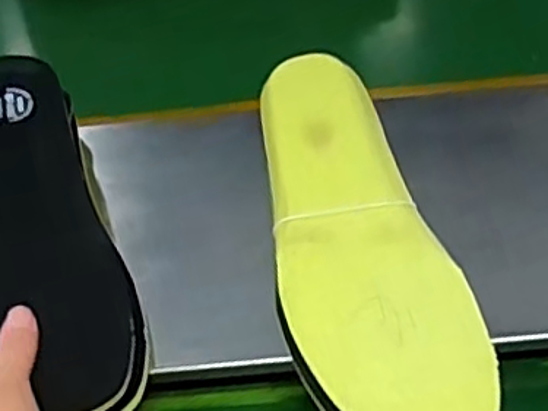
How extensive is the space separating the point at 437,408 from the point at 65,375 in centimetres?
20.0

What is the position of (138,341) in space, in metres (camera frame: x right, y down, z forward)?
(-0.078, 0.078, 0.472)

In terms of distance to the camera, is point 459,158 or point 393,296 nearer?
point 393,296

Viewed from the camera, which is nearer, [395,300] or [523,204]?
[395,300]

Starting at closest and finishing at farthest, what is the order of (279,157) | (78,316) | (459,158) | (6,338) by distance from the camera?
1. (6,338)
2. (78,316)
3. (279,157)
4. (459,158)

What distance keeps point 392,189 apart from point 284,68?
0.13 metres

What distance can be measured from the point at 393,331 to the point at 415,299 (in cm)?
2.5

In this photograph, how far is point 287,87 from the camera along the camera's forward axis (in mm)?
589

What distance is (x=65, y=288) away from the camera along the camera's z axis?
1.574 feet

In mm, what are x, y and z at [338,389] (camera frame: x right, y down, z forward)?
(35, 100, 442)

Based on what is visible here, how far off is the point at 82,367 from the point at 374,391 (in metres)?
0.16

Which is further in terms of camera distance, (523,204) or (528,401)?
(523,204)

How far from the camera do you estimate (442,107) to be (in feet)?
2.05

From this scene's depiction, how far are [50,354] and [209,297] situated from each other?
41.5 centimetres

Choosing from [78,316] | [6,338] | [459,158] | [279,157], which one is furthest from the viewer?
[459,158]

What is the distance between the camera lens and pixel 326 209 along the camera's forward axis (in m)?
0.52

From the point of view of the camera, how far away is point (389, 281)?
48.2 centimetres

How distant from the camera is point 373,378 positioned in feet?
1.46

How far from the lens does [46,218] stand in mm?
513

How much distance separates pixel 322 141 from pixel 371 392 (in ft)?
0.62

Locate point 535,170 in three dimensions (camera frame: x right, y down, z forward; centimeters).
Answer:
(19.1, -2.6, 59.8)

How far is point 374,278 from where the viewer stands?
0.48 metres

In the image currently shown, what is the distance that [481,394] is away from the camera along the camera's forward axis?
0.44 m
